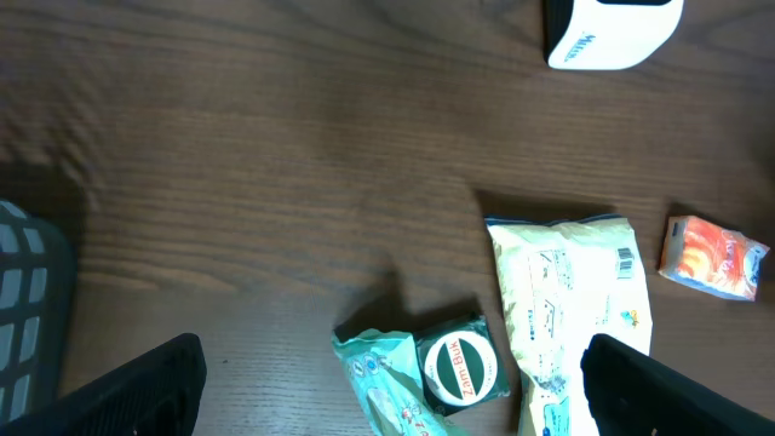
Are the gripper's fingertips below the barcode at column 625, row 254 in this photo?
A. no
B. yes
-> B
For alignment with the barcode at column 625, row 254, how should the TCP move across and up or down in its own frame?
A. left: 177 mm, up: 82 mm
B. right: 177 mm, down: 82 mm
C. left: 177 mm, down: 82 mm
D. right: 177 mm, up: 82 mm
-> B
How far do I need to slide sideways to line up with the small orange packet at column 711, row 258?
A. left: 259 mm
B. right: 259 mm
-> B
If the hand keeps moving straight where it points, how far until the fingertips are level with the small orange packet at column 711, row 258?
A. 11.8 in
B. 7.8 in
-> B
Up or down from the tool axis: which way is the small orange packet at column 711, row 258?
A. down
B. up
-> A
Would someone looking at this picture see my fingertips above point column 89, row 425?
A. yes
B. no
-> A
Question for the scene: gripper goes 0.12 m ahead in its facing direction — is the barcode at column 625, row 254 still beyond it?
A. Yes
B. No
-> A
